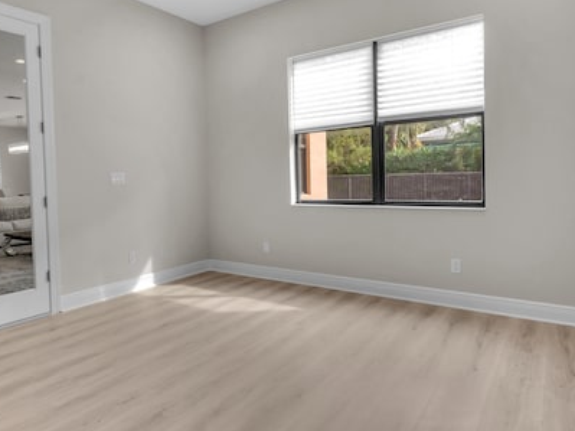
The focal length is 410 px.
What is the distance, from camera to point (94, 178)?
13.5ft

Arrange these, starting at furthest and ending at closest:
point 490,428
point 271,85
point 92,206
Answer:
1. point 271,85
2. point 92,206
3. point 490,428

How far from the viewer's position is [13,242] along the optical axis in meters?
3.46

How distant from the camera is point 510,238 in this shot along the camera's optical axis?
364 centimetres

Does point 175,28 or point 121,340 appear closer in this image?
point 121,340

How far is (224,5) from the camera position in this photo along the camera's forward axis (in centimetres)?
468

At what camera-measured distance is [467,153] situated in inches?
153

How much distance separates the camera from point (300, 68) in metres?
4.72

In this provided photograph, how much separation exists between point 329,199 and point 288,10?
2.22m

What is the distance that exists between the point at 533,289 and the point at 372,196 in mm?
1581

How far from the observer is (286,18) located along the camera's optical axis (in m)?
4.66

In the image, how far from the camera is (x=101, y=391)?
8.00 ft

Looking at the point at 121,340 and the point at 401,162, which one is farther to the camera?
the point at 401,162

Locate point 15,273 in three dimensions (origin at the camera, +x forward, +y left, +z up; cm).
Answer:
(349, 239, -50)

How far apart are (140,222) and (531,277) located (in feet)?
12.5

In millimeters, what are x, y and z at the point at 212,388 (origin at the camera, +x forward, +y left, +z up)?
(2492, 451, -1014)

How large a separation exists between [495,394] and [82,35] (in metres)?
4.47

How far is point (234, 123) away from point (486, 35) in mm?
2889

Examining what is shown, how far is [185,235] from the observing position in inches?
206

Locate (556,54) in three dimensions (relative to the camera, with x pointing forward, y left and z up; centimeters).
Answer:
(333, -209, 127)

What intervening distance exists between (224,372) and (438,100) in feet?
9.80

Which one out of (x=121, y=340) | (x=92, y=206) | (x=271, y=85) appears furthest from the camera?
(x=271, y=85)

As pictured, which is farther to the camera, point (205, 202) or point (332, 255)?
point (205, 202)
